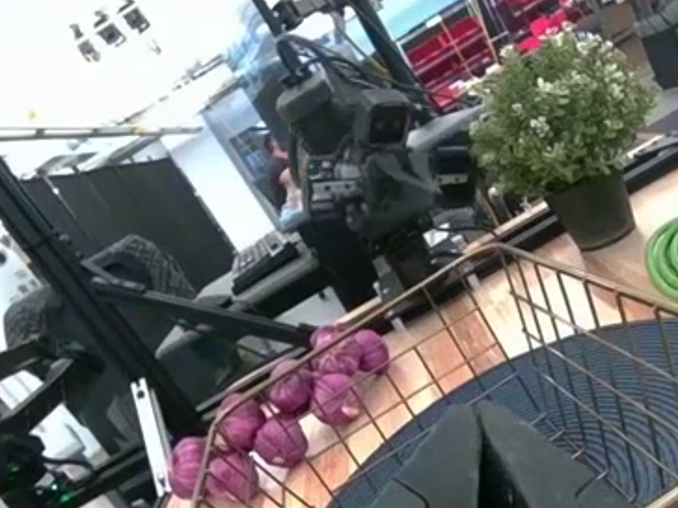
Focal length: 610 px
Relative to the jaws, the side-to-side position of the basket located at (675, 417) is 13 centimetres right.
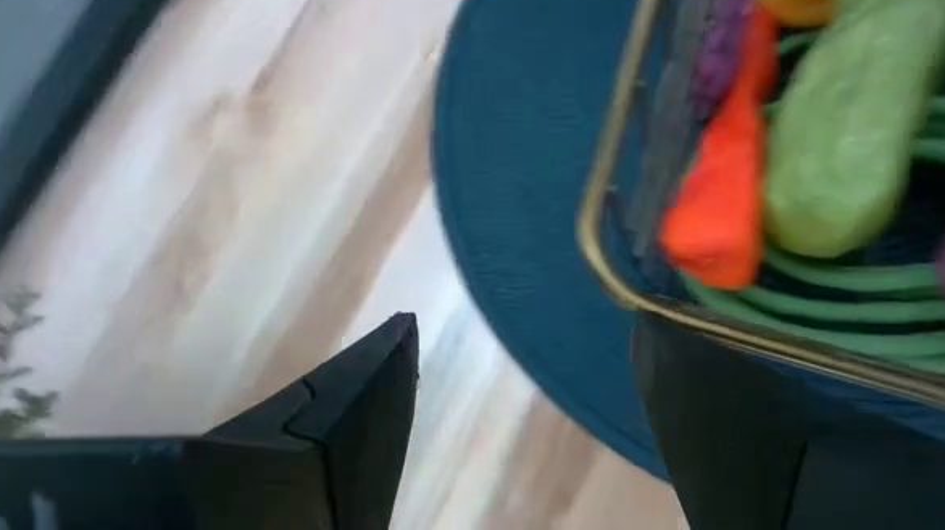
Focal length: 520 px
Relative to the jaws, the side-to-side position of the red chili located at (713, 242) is 7 centimetres right.
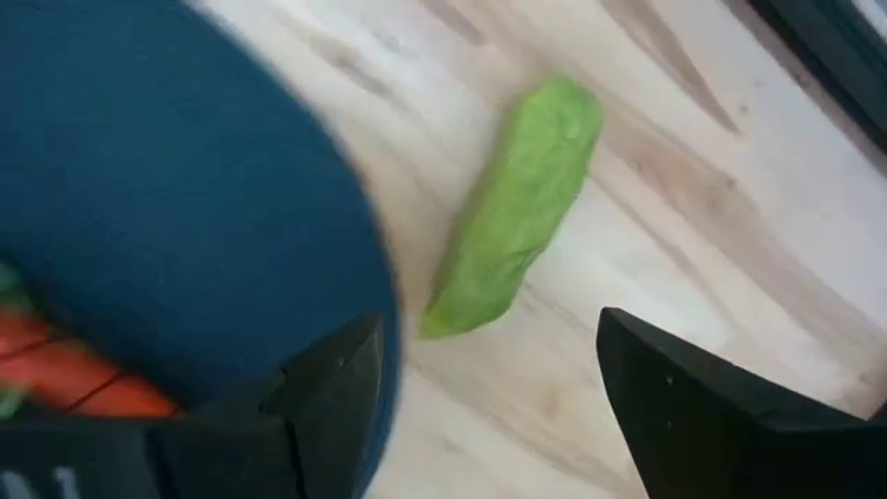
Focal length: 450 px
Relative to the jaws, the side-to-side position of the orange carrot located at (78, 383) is 17 centimetres left.
